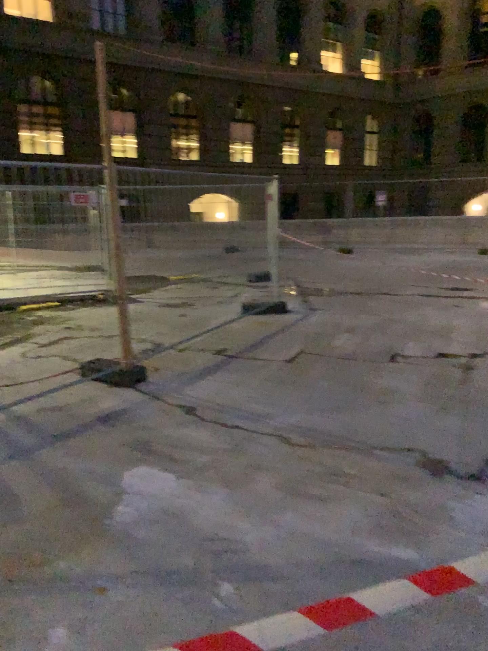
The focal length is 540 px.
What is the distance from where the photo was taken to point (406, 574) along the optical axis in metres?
2.34

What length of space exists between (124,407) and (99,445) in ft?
2.18

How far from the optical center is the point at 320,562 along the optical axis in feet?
7.99

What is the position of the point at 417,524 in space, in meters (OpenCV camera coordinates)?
(0.87, 1.03, 2.70)

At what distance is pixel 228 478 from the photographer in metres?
3.24

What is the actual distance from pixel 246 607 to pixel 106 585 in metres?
0.62

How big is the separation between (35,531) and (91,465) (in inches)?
27.9

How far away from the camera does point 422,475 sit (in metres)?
3.18

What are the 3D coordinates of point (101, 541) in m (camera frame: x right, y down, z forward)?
(-0.69, 1.09, 2.65)

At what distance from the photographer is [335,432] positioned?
3.85 m

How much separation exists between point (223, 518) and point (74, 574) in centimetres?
77

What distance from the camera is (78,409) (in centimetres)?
433

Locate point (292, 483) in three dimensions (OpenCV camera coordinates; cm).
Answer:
(29, 96, 316)

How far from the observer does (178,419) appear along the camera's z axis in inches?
163

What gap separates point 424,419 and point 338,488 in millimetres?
1214

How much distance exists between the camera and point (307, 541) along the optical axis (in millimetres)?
2596

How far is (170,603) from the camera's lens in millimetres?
2219
